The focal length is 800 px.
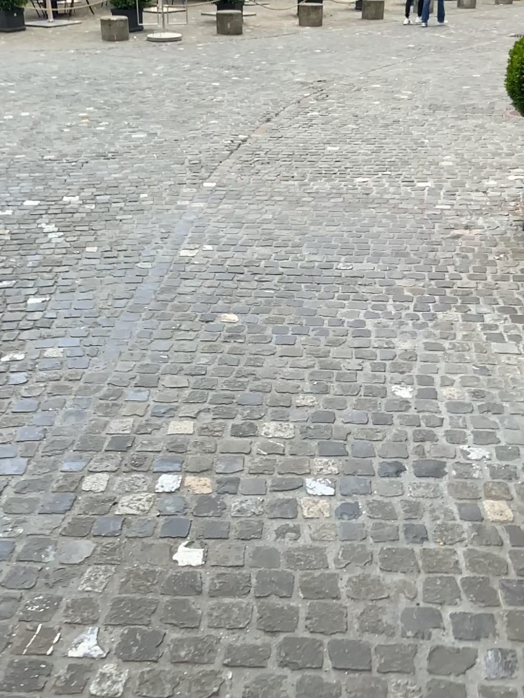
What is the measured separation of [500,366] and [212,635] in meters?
1.73

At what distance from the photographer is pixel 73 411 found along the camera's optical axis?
288cm

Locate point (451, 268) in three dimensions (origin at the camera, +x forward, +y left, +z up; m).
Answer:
(4.09, -0.98, 0.41)

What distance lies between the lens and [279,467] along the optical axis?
252cm

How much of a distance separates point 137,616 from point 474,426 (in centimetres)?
134

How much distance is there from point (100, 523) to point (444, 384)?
4.58 ft

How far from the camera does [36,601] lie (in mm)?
1985

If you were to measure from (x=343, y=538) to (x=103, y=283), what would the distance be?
2.29 meters

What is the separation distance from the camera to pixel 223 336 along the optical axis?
3442 millimetres

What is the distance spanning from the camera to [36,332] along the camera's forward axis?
11.6ft

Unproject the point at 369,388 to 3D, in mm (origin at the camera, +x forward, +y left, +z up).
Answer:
(2981, -404, -149)

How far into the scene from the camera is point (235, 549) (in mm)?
2159

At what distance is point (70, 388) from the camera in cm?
304

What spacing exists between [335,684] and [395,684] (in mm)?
130

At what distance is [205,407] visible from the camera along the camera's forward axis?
113 inches

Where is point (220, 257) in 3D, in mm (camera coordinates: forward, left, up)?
(4361, 230, 499)

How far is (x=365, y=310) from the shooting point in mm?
3676
